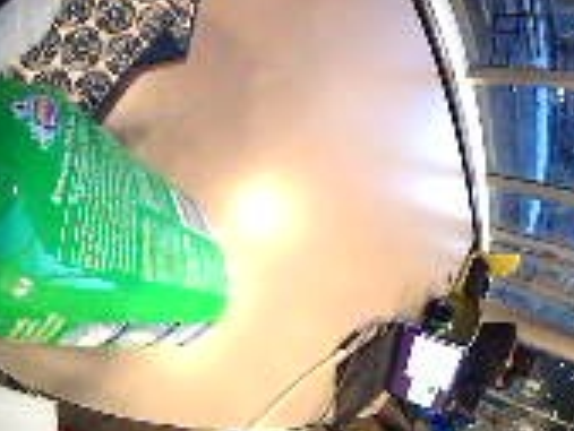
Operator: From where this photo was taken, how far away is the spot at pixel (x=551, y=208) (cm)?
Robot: From the lens, the spot at pixel (x=551, y=208) is about 229.2 cm away.
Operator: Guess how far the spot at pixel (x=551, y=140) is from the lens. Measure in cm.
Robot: The spot at pixel (x=551, y=140) sits 204.9 cm from the camera.
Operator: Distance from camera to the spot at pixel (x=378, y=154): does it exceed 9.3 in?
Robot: Yes.
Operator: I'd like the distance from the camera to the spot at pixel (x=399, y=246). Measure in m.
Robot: The spot at pixel (x=399, y=246) has a depth from the camera of 0.595 m.
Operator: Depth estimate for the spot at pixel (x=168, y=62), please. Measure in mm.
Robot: From where the picture was taken, the spot at pixel (x=168, y=62) is about 236 mm away.
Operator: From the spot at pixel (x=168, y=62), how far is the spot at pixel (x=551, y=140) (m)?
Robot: The spot at pixel (x=168, y=62) and the spot at pixel (x=551, y=140) are 3.937 m apart.
